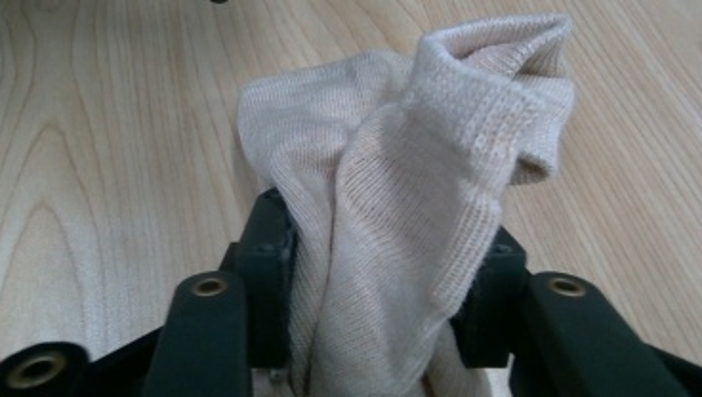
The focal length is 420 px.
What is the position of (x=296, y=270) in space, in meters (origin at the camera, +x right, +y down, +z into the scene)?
(-0.010, 0.014, 0.079)

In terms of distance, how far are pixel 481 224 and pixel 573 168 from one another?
0.08 meters

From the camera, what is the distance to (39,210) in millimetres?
112

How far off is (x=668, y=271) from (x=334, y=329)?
96 mm

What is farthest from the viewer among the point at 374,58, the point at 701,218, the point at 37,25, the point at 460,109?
the point at 37,25

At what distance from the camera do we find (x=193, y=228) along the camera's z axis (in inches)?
4.42

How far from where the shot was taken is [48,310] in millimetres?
101

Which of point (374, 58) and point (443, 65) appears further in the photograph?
point (374, 58)

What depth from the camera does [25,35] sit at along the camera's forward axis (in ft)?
0.46

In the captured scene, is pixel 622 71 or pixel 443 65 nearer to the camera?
pixel 443 65

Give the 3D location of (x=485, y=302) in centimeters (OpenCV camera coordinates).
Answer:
(2.3, 1.8, 7.4)

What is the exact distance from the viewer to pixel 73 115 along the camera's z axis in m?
0.13

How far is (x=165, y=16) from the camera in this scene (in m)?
0.15

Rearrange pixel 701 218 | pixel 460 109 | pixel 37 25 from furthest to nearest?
1. pixel 37 25
2. pixel 701 218
3. pixel 460 109

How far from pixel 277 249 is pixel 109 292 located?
6.1cm

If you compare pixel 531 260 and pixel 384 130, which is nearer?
pixel 384 130

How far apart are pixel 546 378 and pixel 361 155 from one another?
0.05 m

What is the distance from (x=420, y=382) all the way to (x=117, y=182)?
3.85 inches

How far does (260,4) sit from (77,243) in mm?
103

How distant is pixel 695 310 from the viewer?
0.361ft

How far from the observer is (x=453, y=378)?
3.21 inches

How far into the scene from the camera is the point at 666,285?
0.11m

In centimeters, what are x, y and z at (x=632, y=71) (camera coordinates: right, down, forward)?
(9.5, -4.3, 14.5)
